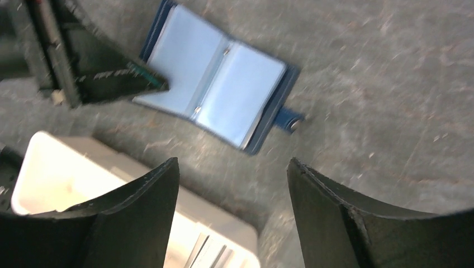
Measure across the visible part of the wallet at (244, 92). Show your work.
Actual size ≈ 17.3 cm
Opposite edges: (143, 47), (302, 118)
Apparent size = sqrt((302 - 143)^2 + (118 - 47)^2) = 174 px
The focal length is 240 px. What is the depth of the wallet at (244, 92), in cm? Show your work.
Distance = focal length * actual size / apparent size = 240 * 17.3 / 174 = 23.9 cm
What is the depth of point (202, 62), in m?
0.247
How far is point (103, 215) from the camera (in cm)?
6.5
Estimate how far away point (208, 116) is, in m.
0.265
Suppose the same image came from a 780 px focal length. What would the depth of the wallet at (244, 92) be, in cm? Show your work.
Distance = focal length * actual size / apparent size = 780 * 17.3 / 174 = 77.6 cm
